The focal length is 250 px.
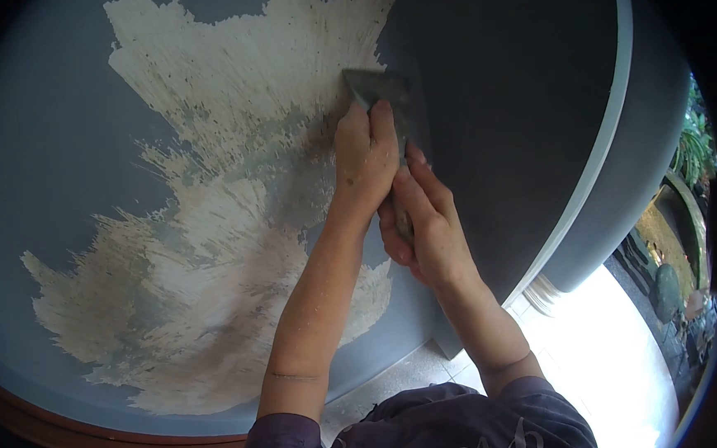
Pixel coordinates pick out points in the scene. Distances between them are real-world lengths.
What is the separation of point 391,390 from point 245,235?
1.550m

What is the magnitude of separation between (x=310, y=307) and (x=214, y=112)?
0.648 ft

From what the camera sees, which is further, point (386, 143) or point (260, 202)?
point (260, 202)

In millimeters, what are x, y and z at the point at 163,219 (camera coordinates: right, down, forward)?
(-189, -7, 193)

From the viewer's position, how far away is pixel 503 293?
1420mm

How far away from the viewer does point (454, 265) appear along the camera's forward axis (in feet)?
0.611

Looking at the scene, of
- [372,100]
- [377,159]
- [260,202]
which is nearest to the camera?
[377,159]

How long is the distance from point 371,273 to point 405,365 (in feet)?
4.163

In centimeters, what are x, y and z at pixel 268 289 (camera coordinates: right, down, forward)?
(-13.0, 9.4, 34.1)

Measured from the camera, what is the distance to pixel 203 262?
25.0 centimetres

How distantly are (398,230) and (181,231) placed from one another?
8.43 inches

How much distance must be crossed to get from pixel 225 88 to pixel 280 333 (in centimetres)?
24.6

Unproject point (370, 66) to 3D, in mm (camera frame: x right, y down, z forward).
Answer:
(14, -157, 218)

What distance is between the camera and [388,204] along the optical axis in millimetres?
218

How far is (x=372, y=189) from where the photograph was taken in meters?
0.201

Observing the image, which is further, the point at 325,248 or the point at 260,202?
the point at 260,202

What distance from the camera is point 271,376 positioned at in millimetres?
243

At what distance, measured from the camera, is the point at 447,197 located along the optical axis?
197 mm

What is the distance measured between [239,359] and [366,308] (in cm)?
31.1

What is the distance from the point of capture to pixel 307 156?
0.820 feet

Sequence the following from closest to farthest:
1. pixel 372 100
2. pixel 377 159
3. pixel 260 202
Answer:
pixel 377 159
pixel 372 100
pixel 260 202

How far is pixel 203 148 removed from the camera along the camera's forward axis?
0.183 m

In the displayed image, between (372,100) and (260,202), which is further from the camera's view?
(260,202)
